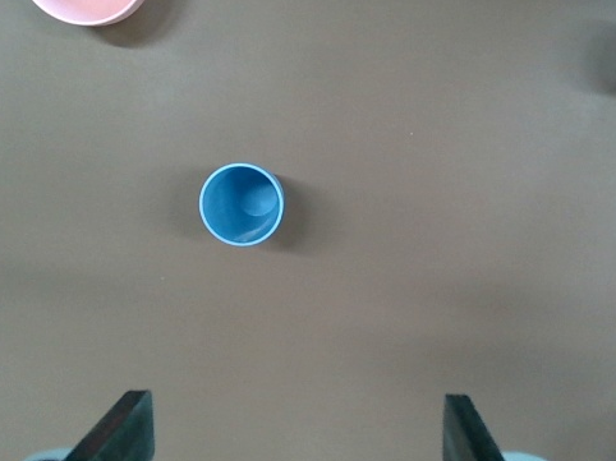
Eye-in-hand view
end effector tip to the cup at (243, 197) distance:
42.8 cm
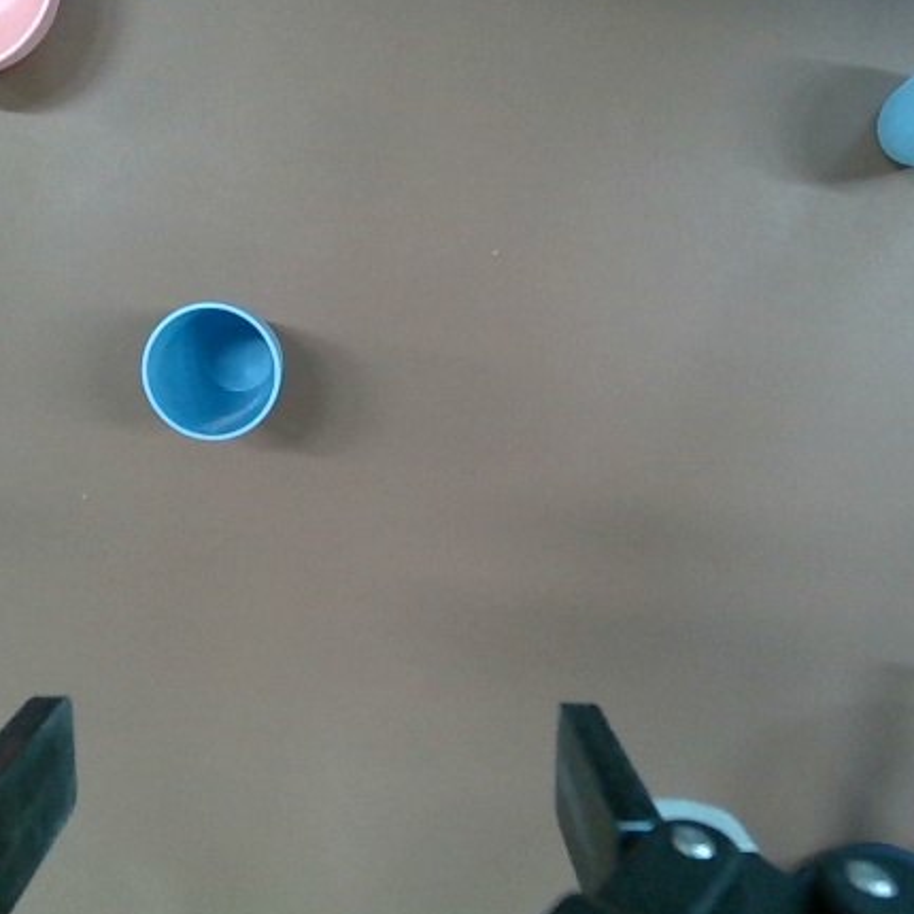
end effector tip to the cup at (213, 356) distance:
43.3 cm
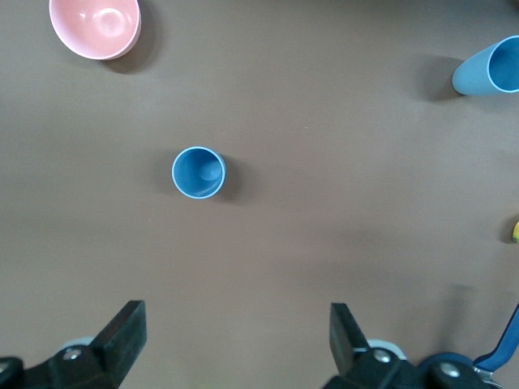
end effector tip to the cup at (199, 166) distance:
43.5 cm
